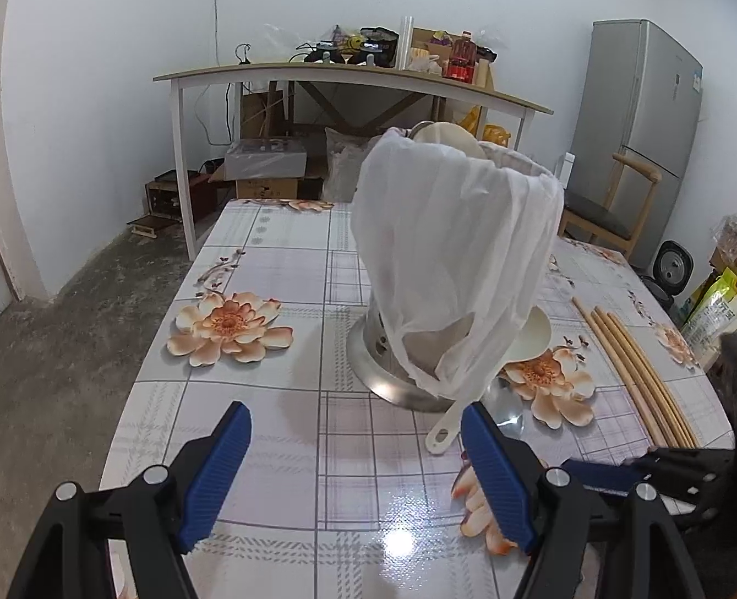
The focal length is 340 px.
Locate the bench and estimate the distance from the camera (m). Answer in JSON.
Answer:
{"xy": [264, 260], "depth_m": 0.355}

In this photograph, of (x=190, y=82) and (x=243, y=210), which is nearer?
(x=243, y=210)

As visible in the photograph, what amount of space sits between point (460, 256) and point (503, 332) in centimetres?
5.7

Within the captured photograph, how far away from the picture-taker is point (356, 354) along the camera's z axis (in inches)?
9.97

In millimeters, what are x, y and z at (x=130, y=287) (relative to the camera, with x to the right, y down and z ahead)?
(-870, -59, 1021)

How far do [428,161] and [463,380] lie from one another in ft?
0.410

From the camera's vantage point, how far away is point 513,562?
136mm

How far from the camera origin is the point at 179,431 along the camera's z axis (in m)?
0.182

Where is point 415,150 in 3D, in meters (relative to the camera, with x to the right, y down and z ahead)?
(0.021, -0.066, 0.140)

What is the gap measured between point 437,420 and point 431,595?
0.119m

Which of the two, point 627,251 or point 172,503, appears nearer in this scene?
point 172,503

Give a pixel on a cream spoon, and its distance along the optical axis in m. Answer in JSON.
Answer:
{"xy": [454, 137], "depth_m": 0.208}

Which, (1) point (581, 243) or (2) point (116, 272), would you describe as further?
(2) point (116, 272)

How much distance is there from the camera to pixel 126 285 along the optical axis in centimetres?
102.7

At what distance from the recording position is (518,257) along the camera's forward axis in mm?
152

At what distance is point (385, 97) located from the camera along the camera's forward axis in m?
1.673

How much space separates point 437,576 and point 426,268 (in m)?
0.161

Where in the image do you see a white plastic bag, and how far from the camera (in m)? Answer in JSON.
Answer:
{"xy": [451, 250], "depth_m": 0.151}

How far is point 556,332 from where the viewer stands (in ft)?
1.046

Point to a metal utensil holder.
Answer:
(390,360)

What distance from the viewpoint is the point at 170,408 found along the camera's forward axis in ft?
0.637
